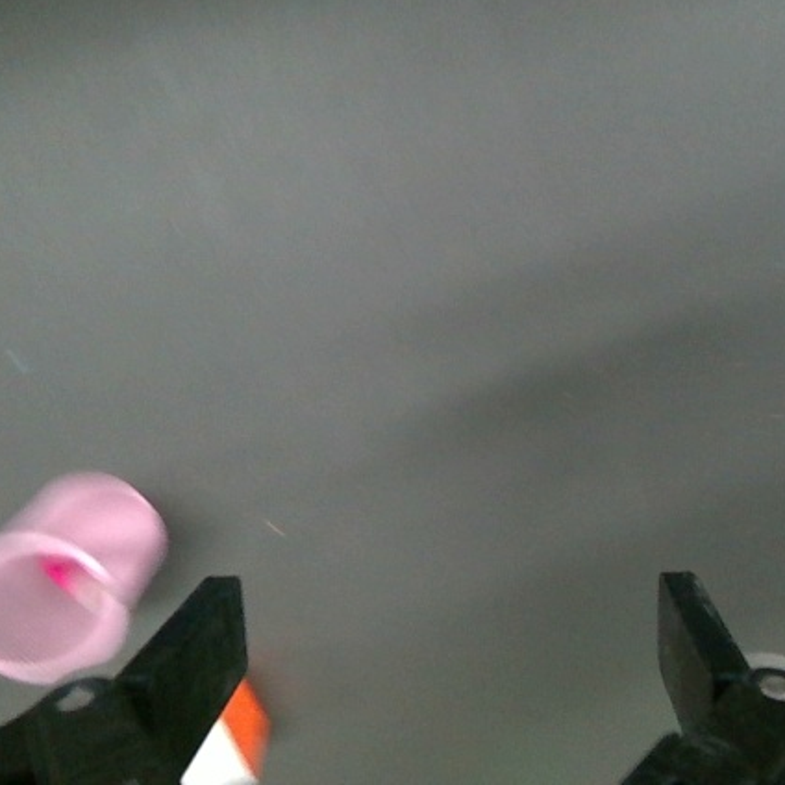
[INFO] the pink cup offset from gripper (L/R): left 30 cm
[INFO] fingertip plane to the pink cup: 30 cm
